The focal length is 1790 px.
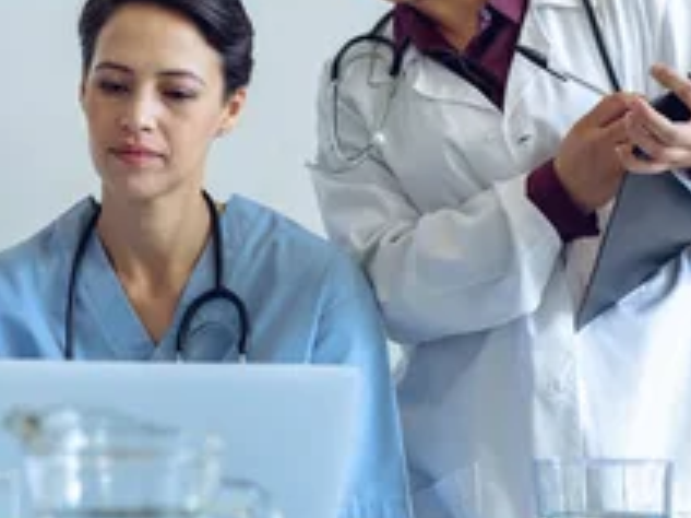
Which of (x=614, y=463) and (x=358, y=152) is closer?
(x=614, y=463)

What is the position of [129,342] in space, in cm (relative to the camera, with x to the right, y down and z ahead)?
(-24, 9, 200)

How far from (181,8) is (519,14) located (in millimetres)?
421

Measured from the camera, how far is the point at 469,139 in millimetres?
2207

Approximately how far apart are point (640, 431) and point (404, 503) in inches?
14.9

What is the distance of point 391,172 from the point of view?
89.5 inches

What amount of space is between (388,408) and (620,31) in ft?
1.96

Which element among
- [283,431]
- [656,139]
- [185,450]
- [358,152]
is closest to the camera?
[185,450]

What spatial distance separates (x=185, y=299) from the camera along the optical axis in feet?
6.66

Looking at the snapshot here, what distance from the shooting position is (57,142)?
10.1 ft

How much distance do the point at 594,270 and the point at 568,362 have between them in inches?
7.9

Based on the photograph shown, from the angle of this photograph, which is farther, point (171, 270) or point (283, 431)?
point (171, 270)

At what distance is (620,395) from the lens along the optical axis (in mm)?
2148

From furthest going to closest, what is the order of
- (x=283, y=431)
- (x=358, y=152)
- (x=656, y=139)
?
1. (x=358, y=152)
2. (x=656, y=139)
3. (x=283, y=431)

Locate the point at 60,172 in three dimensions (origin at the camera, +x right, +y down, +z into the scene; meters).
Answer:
(-0.49, -0.15, 3.07)

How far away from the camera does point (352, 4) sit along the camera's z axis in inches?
120

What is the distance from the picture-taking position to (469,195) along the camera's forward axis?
2221 millimetres

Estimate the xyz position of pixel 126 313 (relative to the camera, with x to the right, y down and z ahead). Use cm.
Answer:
(-25, 6, 200)

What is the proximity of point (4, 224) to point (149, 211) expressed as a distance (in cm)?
107

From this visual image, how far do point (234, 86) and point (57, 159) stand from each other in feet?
3.15

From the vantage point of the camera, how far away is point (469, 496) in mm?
2147

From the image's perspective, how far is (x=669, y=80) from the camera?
74.8 inches

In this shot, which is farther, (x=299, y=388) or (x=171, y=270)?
(x=171, y=270)
